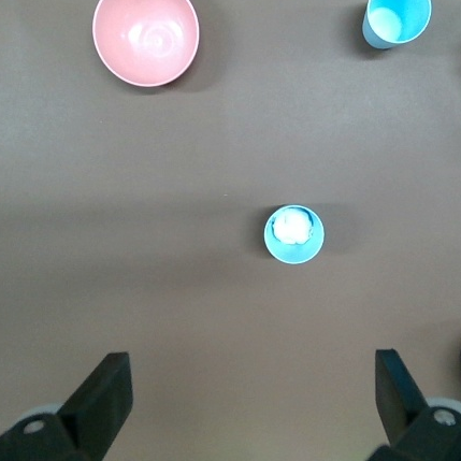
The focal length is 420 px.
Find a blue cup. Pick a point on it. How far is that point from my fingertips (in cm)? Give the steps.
Where the fingertips would meet: pixel (254, 356), depth ≈ 16.4 cm
Blue cup: pixel (400, 4), depth ≈ 54.3 cm
Ahead = object depth − fingertip depth = 54.3 − 16.4 = 37.9 cm
Right of the fingertips ≈ 16.6 cm
Down from the fingertips ≈ -32.3 cm
Total distance = √(ahead² + right² + down²) = √(37.9² + 16.6² + (-32.3)²) = 52.5 cm
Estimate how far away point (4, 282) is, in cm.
62.5
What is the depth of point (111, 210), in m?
0.608
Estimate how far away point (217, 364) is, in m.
0.646
